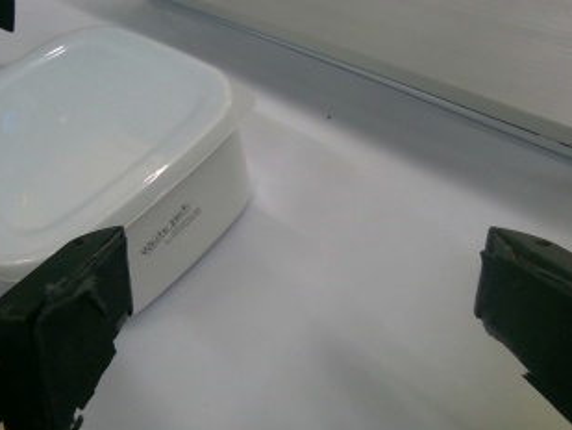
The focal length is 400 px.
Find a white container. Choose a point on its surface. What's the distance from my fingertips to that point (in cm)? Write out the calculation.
Where the fingertips would meet: at (299, 245), depth: about 11.2 cm
White container: at (84, 143), depth: about 15.7 cm
Ahead = object depth - fingertip depth = 15.7 - 11.2 = 4.5 cm
Right of the fingertips: about -8.1 cm
Down from the fingertips: about -3.7 cm
Total distance = sqrt(ahead^2 + right^2 + down^2) = sqrt(4.5^2 + (-8.1)^2 + (-3.7)^2) = 10.0 cm
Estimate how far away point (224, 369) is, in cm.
16.0
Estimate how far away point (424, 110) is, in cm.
22.5
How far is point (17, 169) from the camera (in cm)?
15.4
